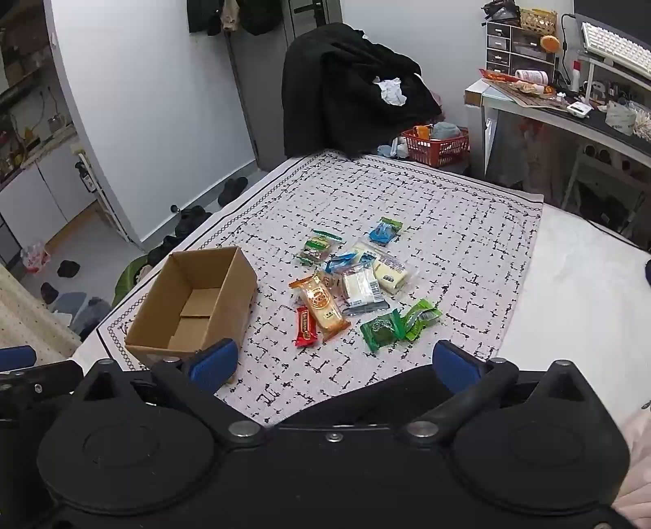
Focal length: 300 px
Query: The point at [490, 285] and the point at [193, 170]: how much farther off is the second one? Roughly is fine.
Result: 1045 mm
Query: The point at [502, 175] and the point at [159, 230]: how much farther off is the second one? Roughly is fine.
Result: 471 mm
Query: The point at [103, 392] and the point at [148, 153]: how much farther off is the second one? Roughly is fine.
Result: 1163 mm
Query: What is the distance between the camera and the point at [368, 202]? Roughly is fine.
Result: 643 mm
